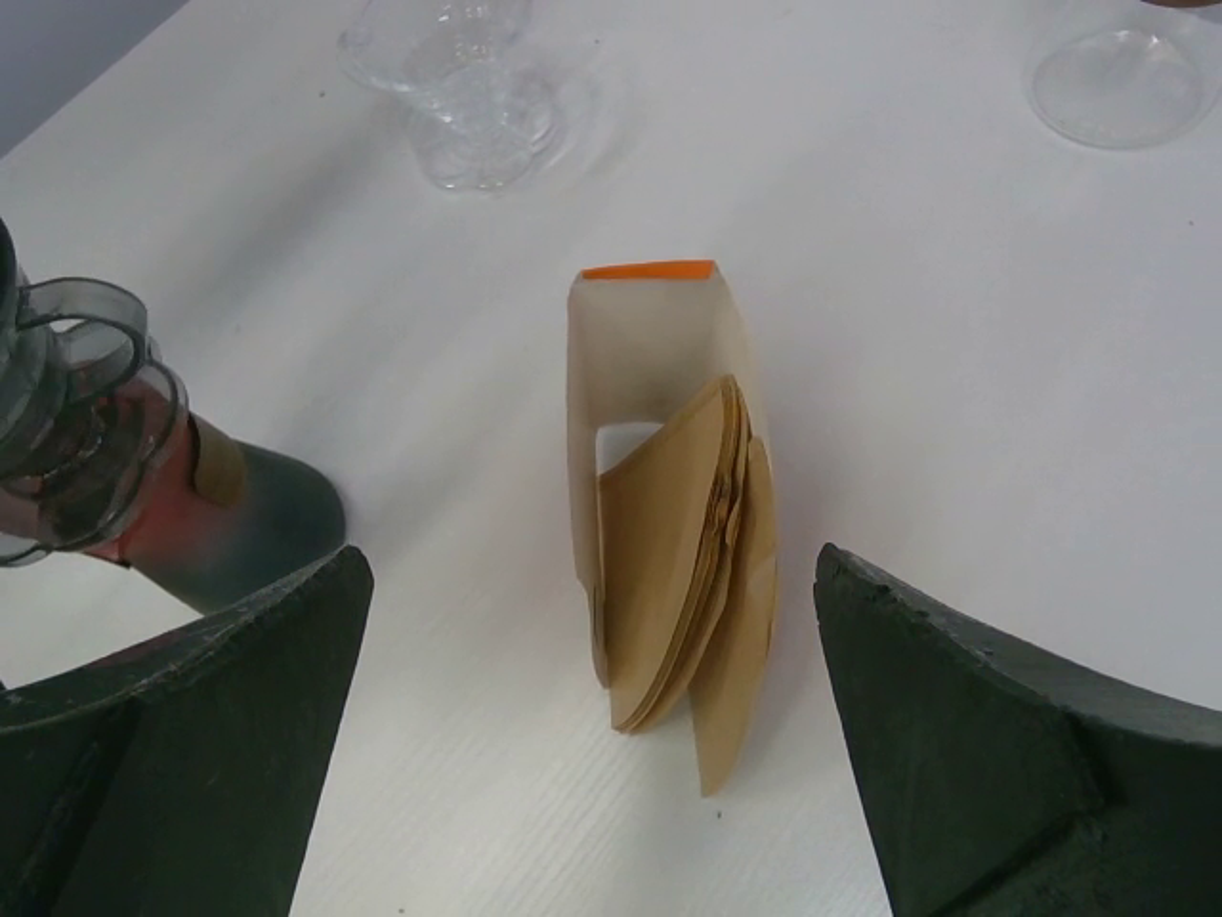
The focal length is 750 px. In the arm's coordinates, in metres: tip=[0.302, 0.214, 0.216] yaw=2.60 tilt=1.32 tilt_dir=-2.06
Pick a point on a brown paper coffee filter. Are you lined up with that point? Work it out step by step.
Brown paper coffee filter: at (728, 679)
Where the gripper would land if lowered straight down: (663, 687)
Gap right in the picture ≈ 0.025 m
Gap up in the picture ≈ 0.002 m
Picture right, in the arm's axes = (cos(yaw), sin(yaw)) = (cos(2.60), sin(2.60)) = (-0.857, 0.516)
Picture up, in the arm's axes = (-sin(yaw), cos(yaw)) = (-0.516, -0.857)
Move = gap right × picture right + gap up × picture up = 0.025 × (-0.857, 0.516) + 0.002 × (-0.516, -0.857) = (-0.022, 0.011) m
Target = tip + move = (0.302, 0.214) + (-0.022, 0.011) = (0.280, 0.225) m
Distance to move = √((-0.022)² + 0.011²) = 0.025 m
Lined up (within 0.02 m)? 0.025 ≥ 0.02, so no
